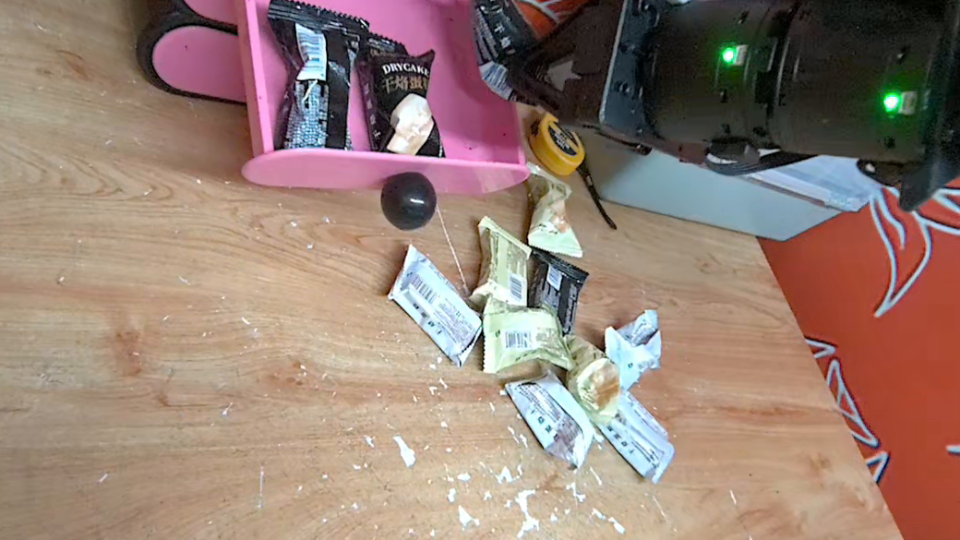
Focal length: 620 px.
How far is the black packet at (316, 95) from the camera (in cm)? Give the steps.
True span ≈ 7.1 cm
Edge pixels: (316, 146), (318, 6)
Apparent span = √((318 − 316)² + (146 − 6)²) = 140 px
Depth = focal length × true span ÷ apparent span = 620 × 7.1 ÷ 140 = 31.4 cm
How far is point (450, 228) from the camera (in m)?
0.50
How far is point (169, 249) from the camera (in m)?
0.35
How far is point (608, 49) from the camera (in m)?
0.27
